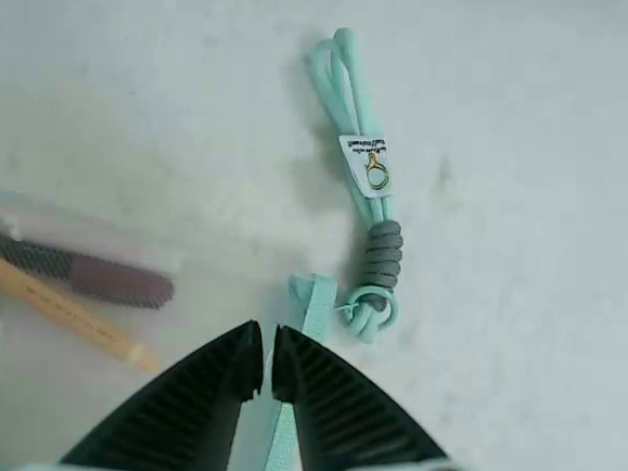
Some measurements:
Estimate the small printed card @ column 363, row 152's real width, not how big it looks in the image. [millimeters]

18 millimeters

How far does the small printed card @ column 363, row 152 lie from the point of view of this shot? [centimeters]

22.6 centimeters

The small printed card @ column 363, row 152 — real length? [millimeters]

30 millimeters

